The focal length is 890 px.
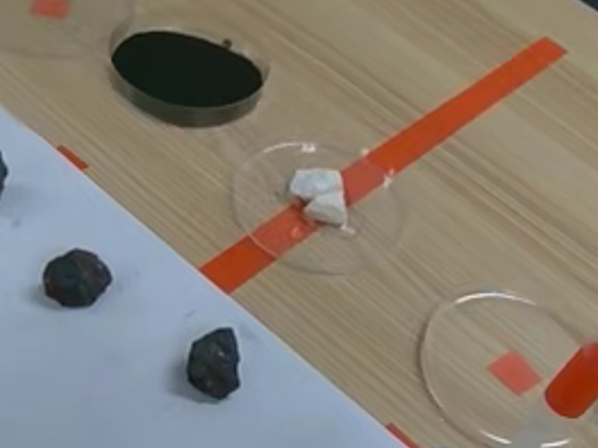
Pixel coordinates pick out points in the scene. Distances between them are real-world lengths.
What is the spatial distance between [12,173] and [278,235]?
0.13 metres

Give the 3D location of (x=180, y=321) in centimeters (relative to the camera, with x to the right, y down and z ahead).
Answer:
(-5.3, 4.4, 40.0)

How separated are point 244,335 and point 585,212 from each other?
21.8 cm

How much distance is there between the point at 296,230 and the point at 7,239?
0.14 m

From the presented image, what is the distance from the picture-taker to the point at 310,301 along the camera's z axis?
1.383 feet

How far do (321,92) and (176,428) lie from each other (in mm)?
238

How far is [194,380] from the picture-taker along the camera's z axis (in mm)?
373

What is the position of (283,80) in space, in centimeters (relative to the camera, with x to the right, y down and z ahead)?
(-0.9, -8.1, 52.7)

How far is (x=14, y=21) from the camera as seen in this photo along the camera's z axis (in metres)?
0.52

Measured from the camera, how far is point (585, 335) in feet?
1.43

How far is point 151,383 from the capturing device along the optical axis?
0.38 metres

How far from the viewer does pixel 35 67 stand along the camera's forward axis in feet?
1.63

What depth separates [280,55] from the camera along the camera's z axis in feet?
1.78

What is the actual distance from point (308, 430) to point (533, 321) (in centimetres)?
13.6

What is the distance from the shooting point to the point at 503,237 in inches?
18.68

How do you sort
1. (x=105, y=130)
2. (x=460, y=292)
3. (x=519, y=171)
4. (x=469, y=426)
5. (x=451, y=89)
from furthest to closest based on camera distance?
(x=451, y=89) → (x=519, y=171) → (x=105, y=130) → (x=460, y=292) → (x=469, y=426)

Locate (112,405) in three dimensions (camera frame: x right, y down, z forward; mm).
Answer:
(-77, 75, 365)

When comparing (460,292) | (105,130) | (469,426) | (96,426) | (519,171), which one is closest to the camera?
(96,426)

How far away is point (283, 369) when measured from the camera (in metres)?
0.39

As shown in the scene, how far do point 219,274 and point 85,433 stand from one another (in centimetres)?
10.3

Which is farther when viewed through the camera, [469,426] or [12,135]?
[12,135]

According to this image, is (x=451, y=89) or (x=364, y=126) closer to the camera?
(x=364, y=126)

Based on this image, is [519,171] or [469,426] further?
[519,171]
